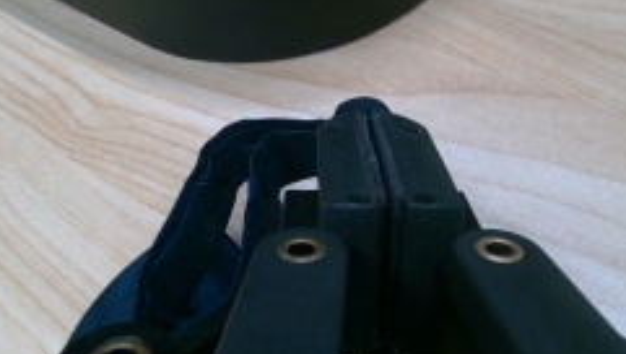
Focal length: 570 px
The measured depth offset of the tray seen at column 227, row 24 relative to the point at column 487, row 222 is 1 inch.
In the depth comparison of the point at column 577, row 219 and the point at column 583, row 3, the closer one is the point at column 577, row 219.
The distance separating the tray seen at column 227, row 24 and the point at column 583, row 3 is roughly 4 inches.
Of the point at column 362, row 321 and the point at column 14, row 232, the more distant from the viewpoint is the point at column 14, row 232.
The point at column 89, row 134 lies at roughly 7 inches from the camera.
